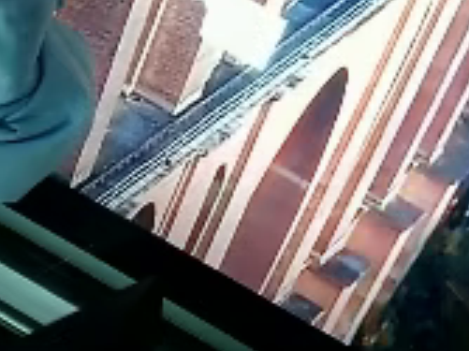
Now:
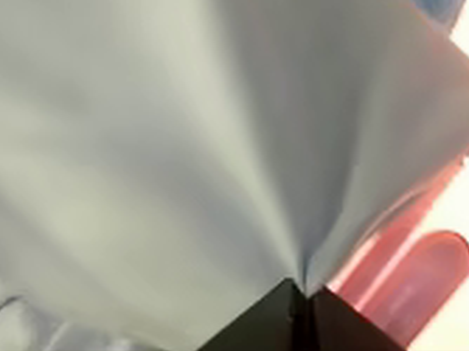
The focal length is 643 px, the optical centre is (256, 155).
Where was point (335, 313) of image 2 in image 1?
on the gripper
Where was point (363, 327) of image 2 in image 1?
on the gripper
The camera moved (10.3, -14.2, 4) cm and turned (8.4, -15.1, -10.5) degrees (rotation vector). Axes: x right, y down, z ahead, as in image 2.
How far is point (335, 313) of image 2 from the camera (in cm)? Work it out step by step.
Same point in image 1: it moves with the camera, so can't triangulate
Depth by eye ≈ 13.9 cm
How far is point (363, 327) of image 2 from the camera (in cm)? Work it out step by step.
Same point in image 1: it moves with the camera, so can't triangulate
Depth by eye ≈ 13.0 cm
